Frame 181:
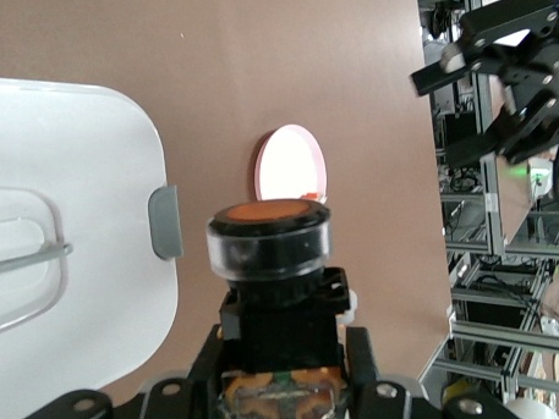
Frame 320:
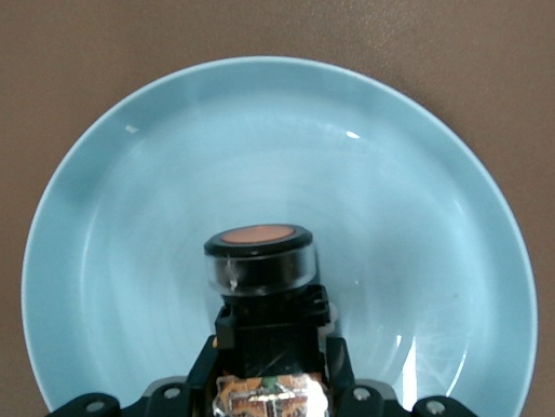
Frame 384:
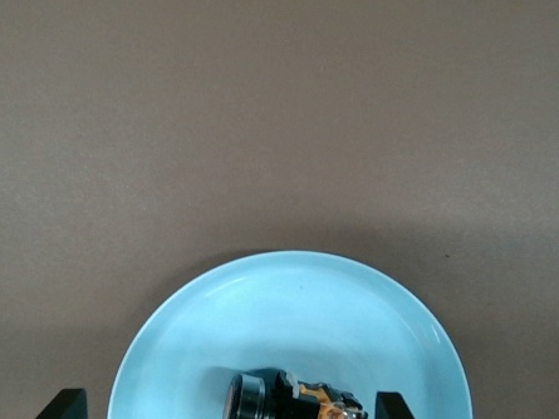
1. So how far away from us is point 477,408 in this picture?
0.271 metres
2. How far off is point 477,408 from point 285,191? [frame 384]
0.163 metres
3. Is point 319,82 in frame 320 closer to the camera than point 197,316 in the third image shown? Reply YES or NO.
YES
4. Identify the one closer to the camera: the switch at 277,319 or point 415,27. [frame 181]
The switch at 277,319
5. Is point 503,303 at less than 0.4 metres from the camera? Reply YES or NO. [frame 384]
YES
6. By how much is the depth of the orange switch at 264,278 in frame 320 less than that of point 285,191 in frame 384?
0.137 metres
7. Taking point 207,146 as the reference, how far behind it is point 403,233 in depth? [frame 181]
0.493 metres
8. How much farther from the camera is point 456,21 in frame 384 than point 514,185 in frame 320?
0.126 metres
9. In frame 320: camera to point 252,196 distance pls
0.161 metres
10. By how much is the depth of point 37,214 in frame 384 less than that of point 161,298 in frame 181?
0.180 metres
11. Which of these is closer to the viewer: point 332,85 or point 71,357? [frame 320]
Point 332,85
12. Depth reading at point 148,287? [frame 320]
0.173 metres
